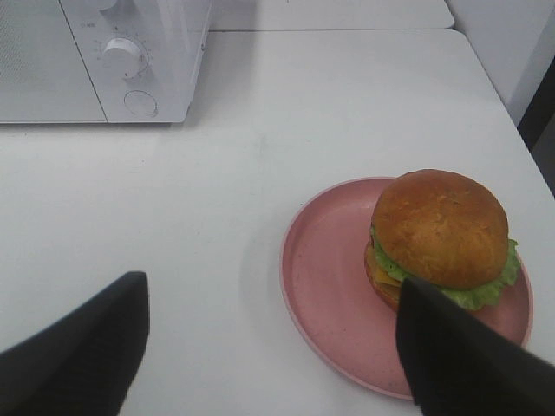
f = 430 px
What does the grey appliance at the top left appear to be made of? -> It appears to be made of metal.
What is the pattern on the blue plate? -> The plate is pink and plain.
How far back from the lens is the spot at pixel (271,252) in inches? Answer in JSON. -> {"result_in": 16.2}
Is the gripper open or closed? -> The gripper is open.
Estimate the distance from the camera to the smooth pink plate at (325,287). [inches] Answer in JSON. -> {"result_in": 15.0}
